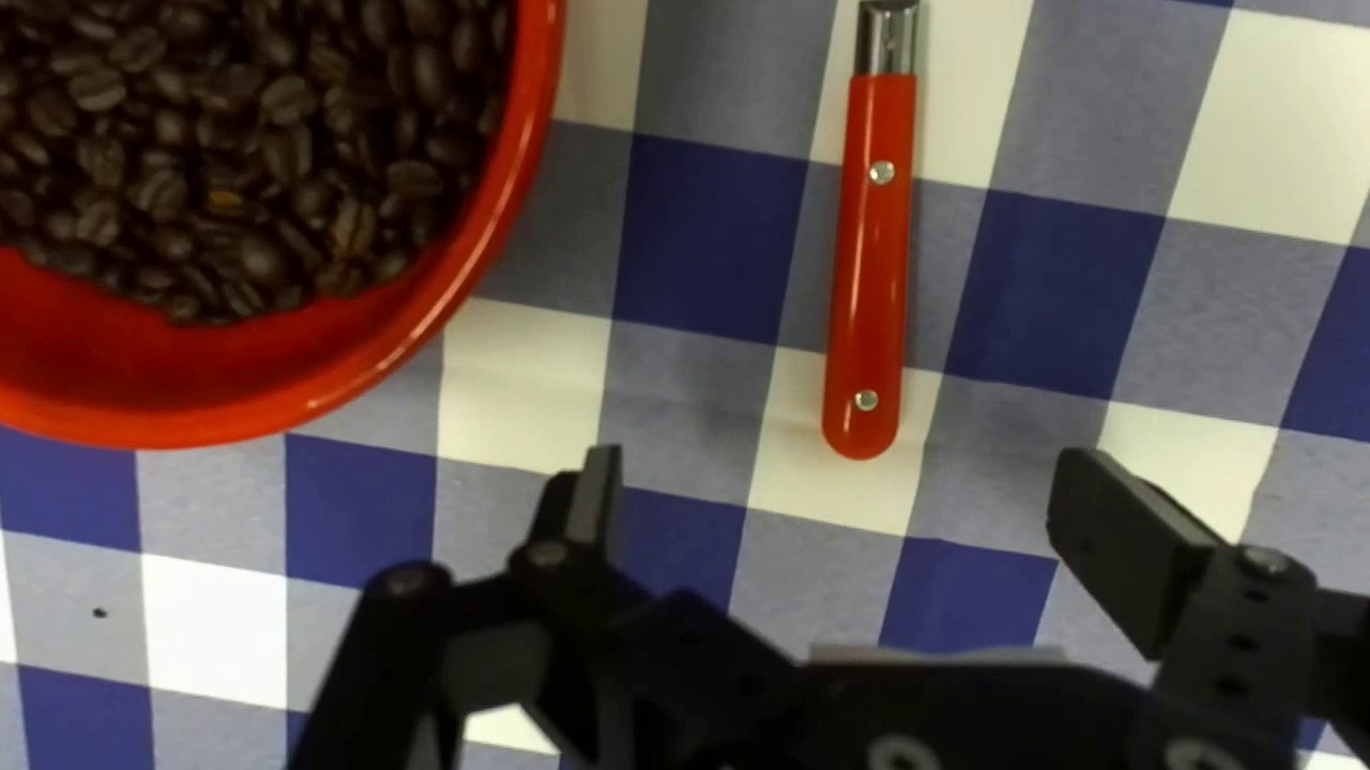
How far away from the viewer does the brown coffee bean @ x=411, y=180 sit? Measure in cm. 15.2
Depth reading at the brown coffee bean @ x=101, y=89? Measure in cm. 16.5
